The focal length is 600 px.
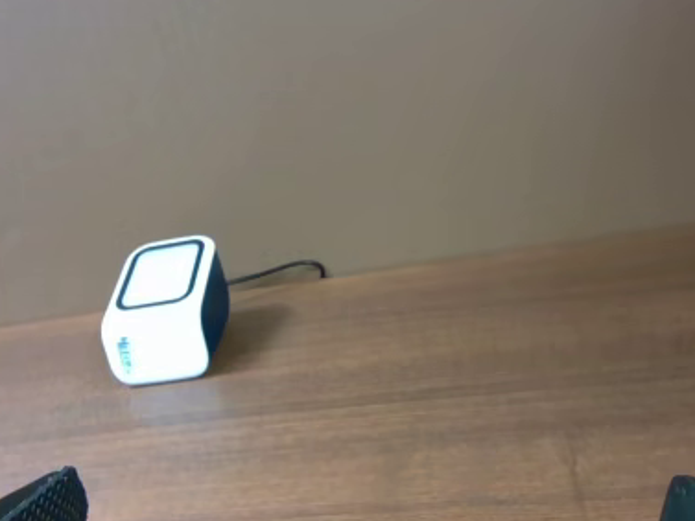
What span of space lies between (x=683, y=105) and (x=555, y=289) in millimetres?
209

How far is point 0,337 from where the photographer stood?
2.258 feet

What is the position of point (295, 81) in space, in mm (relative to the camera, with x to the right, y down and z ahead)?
(-47, -166, 566)

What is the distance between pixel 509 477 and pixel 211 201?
418 millimetres

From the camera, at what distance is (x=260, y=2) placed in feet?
1.773

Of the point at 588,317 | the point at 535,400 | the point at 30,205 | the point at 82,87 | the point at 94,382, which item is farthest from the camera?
the point at 30,205

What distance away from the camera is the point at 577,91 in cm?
54.0

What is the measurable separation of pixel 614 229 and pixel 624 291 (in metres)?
0.125

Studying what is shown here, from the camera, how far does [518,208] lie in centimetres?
59.3

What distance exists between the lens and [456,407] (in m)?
0.398

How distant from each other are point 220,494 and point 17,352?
0.384m

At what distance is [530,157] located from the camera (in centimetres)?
57.1

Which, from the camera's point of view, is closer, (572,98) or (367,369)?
(367,369)

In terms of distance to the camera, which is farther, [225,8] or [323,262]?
[323,262]

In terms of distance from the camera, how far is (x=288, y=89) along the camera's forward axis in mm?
570

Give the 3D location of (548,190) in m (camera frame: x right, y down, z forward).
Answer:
(0.198, -0.069, 0.582)

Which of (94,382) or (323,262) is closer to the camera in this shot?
(94,382)

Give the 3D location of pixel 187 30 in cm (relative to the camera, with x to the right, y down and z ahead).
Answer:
(-14.5, -21.0, 55.8)

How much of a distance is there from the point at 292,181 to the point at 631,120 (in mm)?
328

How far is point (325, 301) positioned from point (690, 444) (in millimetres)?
350

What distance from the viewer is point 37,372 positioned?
0.585 metres

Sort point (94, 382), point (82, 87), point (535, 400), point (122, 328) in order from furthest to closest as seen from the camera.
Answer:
point (82, 87)
point (94, 382)
point (122, 328)
point (535, 400)

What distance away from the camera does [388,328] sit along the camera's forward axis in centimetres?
51.6
